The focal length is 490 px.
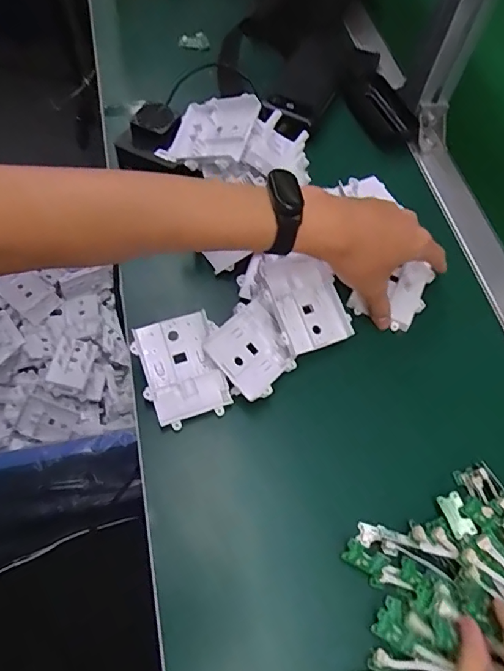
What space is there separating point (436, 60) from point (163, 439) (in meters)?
0.460

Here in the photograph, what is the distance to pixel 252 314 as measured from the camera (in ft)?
1.368

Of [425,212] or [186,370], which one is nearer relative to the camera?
[186,370]

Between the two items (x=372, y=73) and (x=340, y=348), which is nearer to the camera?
(x=340, y=348)

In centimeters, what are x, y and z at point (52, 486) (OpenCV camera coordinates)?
(-25.4, 19.3, 62.7)

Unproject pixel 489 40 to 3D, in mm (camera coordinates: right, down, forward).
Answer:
(585, -728, 1208)

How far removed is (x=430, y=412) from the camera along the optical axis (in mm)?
434

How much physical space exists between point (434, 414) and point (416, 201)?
300 millimetres

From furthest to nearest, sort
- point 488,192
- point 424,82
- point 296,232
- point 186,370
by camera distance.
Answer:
1. point 488,192
2. point 424,82
3. point 186,370
4. point 296,232

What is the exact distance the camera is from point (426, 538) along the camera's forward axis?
35.9 centimetres

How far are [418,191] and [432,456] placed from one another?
0.346 m

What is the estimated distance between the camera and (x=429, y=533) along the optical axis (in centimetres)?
36.1

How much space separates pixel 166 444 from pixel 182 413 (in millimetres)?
27

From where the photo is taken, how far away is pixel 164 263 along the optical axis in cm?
47.9

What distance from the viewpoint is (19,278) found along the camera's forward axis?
0.751 m

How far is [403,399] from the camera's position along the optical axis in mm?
432

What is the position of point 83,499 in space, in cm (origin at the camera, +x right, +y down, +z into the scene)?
(-23.1, 22.5, 67.2)

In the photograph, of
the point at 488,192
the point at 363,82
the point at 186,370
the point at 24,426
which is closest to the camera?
the point at 186,370

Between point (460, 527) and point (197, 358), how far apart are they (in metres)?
0.237

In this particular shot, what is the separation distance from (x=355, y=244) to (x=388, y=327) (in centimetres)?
11.9

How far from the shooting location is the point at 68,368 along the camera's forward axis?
2.477 feet

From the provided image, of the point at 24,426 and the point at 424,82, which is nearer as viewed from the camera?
the point at 424,82

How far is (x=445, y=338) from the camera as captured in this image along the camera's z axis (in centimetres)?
46.9
